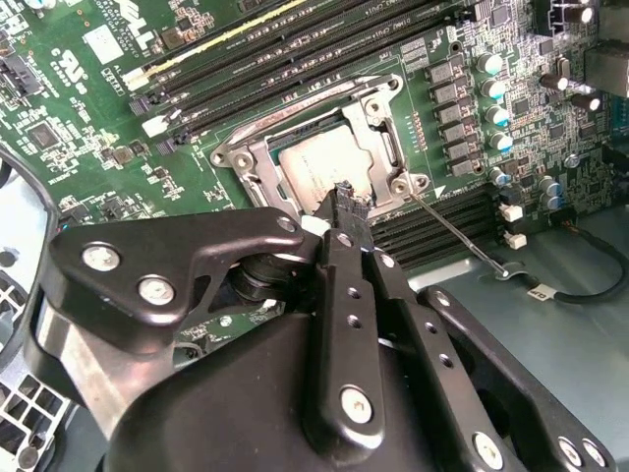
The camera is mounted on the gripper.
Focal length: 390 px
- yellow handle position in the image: Not visible.
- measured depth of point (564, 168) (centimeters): 21.6
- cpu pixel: (317, 166)
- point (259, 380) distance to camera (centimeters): 7.1
